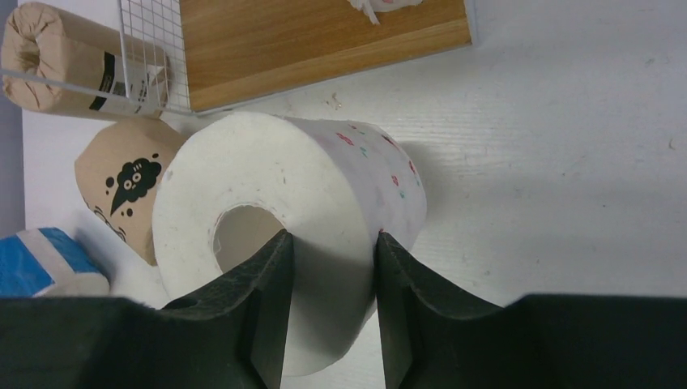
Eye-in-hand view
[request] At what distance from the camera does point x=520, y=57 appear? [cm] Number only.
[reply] 27
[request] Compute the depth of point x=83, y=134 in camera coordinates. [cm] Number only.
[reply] 48
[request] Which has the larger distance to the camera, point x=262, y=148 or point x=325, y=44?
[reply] point x=325, y=44
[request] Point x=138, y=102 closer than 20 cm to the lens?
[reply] Nope
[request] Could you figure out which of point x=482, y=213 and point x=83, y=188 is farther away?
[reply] point x=83, y=188
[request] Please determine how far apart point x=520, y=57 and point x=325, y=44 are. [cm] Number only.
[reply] 16
